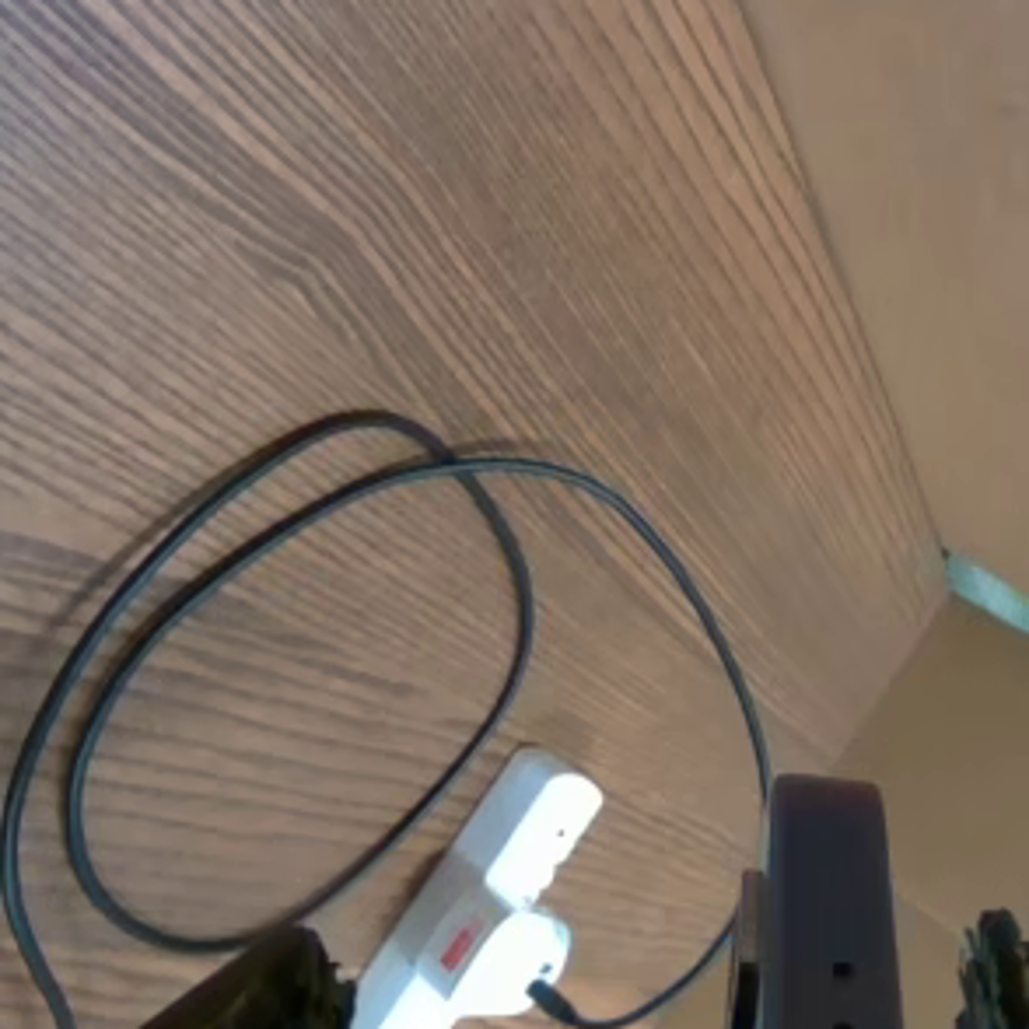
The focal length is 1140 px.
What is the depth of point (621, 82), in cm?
35.6
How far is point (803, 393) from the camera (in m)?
0.55
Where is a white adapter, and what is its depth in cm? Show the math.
Location: (460, 964)
Edges: (396, 931), (517, 1014)
Span in pixels = √((517 - 396)² + (1014 - 931)²) = 147 px
True span ≈ 6.3 cm
Distance = focal length × true span / span in pixels = 1140 × 6.3 / 147 = 48.9 cm
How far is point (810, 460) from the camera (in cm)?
58.3
